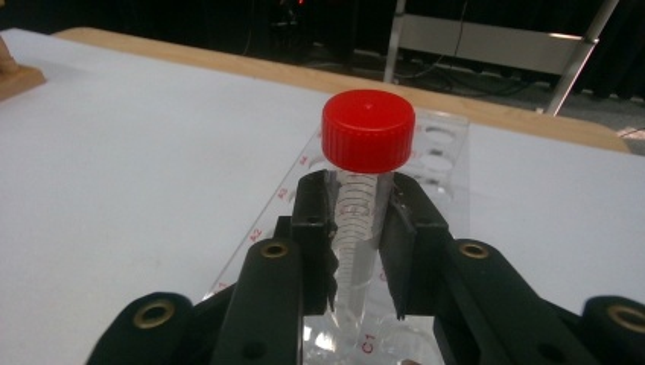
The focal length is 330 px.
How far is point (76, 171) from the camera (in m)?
0.250
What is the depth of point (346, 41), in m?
1.603
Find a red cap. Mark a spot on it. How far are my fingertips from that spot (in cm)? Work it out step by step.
Where the fingertips would meet: pixel (348, 201), depth ≈ 11.2 cm
Red cap: pixel (368, 116), depth ≈ 5.9 cm
Ahead = object depth - fingertip depth = 5.9 - 11.2 = -5.3 cm
Right of the fingertips ≈ 0.0 cm
Down from the fingertips ≈ -1.8 cm
Distance = √(ahead² + right² + down²) = √((-5.3)² + 0.0² + (-1.8)²) = 5.6 cm
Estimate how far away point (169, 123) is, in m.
0.305
